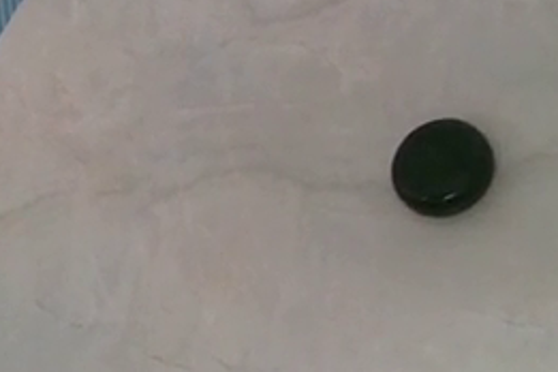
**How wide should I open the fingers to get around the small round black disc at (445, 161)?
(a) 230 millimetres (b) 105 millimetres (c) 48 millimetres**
(c)

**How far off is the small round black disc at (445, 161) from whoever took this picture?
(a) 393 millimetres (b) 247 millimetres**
(a)

